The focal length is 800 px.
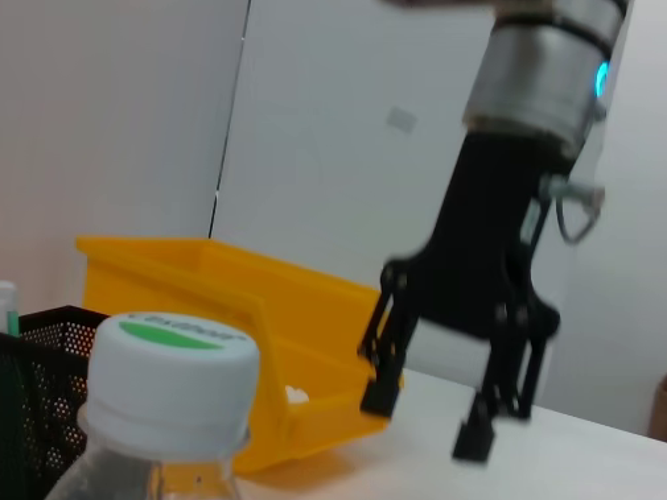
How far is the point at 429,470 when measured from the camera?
1.984ft

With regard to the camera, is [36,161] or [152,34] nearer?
[36,161]

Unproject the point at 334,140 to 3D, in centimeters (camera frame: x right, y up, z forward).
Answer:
(0.1, 12.8, 93.9)

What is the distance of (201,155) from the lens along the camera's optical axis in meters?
0.927

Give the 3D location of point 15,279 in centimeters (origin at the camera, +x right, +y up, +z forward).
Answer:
(-26.3, -2.4, 65.5)

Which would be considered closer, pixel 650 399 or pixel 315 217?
pixel 315 217

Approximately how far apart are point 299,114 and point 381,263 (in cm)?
20.2

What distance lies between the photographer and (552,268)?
87.3 centimetres

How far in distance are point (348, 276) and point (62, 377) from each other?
1.996 feet

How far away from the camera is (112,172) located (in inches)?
29.87

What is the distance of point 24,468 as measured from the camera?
1.180 ft

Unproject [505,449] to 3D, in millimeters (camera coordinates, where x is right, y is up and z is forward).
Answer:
(144, -168, 689)

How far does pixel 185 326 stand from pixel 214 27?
79.5cm

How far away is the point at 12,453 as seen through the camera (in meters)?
0.361

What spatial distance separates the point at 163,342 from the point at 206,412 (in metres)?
0.014

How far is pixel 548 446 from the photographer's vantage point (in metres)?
0.720

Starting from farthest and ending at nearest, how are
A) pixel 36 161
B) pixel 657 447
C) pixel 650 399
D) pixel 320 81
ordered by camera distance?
pixel 650 399
pixel 320 81
pixel 657 447
pixel 36 161

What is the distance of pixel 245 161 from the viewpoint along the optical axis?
97.7 cm

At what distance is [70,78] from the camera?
2.203 feet

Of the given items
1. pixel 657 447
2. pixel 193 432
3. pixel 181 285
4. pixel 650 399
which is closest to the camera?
pixel 193 432

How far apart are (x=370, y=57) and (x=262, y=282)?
1.217ft

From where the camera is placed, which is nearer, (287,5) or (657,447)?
(657,447)

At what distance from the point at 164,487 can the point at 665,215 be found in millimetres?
2643
